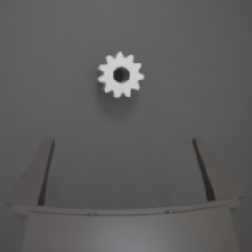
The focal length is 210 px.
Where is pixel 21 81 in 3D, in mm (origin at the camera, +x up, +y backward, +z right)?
(35, -153, -84)

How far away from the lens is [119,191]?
0.19 meters

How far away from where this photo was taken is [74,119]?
0.555 feet

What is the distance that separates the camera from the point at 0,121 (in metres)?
0.15

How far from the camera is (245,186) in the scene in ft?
0.76

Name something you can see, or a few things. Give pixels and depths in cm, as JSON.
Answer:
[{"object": "gear", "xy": [128, 74], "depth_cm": 15.5}]

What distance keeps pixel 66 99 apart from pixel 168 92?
8.8cm

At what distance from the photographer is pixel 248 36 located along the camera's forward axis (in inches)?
7.60

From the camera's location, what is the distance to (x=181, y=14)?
6.75 inches

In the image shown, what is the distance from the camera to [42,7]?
0.472ft

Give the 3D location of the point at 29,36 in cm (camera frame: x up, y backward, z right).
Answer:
(7.2, -14.7, -7.8)

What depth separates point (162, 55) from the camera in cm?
17.5
